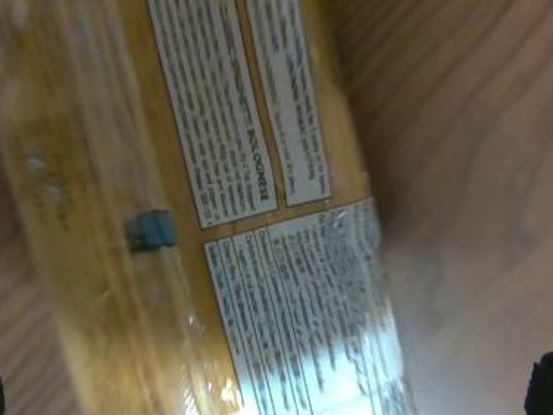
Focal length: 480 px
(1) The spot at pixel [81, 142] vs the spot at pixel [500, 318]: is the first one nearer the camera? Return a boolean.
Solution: true
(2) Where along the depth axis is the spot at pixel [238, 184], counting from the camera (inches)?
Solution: 4.1
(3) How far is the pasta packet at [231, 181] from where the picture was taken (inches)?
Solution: 4.1
